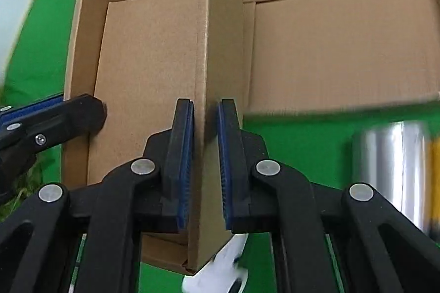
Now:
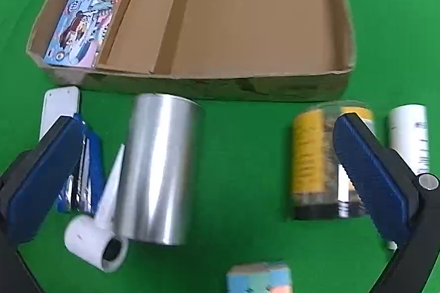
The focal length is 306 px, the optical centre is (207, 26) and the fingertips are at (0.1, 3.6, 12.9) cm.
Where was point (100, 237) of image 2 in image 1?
[224, 281]
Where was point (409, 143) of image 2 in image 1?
out of view
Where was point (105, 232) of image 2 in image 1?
[230, 275]
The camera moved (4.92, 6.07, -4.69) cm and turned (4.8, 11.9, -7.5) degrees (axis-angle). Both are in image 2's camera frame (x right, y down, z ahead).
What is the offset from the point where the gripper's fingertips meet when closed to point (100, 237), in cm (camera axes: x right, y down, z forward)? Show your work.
Same point in image 1: (224, 281)
Lens distortion: too large to triangulate
Estimated depth ≈ 26.2 cm
Right of the camera ≈ -11.8 cm
Down from the camera ≈ 23.2 cm
Offset = (right, down, depth) - fingertips = (-11.8, 23.2, 26.2) - (0.1, 3.6, 12.9) = (-11.9, 19.6, 13.3) cm
If I closed now, would that point be between the fingertips? no
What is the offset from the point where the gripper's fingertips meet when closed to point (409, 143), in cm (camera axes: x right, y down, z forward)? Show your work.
Same point in image 1: out of view, so can't triangulate
Estimated depth ≈ 26.0 cm
Right of the camera ≈ 22.0 cm
Down from the camera ≈ 12.7 cm
Offset = (right, down, depth) - fingertips = (22.0, 12.7, 26.0) - (0.1, 3.6, 12.9) = (21.9, 9.1, 13.1) cm
If I closed now, would that point be between the fingertips? no
